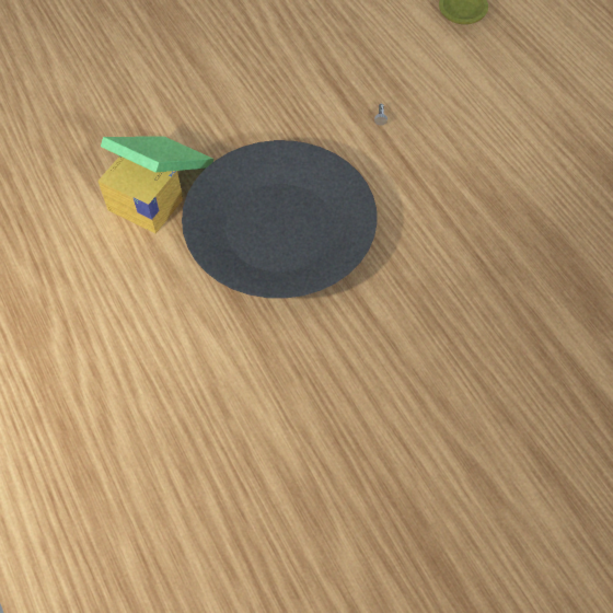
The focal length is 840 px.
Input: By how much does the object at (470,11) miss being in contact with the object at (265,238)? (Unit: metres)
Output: 0.227
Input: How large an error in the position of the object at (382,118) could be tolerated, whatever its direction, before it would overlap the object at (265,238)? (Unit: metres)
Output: 0.068
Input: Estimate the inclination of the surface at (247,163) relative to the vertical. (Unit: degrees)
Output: 62
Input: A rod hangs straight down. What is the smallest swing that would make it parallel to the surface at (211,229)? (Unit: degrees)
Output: 63
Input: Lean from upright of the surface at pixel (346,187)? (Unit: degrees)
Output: 62
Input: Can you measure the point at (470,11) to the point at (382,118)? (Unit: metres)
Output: 0.186
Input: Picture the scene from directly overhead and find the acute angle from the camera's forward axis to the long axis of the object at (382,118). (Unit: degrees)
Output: 4
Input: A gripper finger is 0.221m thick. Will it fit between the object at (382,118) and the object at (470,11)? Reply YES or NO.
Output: NO
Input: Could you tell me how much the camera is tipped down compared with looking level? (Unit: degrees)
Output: 60
